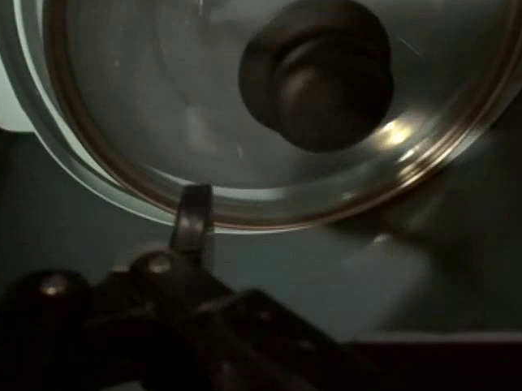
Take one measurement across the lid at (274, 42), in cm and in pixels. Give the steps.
Physical size: about 18.6 cm
Edge pixels: (45, 42), (519, 42)
Size in the image = 519 - 45 = 474 px
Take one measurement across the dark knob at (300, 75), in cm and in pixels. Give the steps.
Physical size: about 5.1 cm
Edge pixels: (238, 82), (389, 67)
Size in the image = sqrt((389 - 238)^2 + (82 - 67)^2) = 152 px
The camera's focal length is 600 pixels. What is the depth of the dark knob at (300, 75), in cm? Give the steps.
Distance = focal length * physical size / size in the image = 600 * 5.1 / 152 = 20.1 cm
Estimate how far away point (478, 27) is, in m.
0.243
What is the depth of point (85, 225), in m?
0.257
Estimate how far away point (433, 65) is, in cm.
25.3
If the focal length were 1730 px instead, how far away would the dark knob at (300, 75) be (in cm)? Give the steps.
Distance = focal length * physical size / size in the image = 1730 * 5.1 / 152 = 58.0 cm
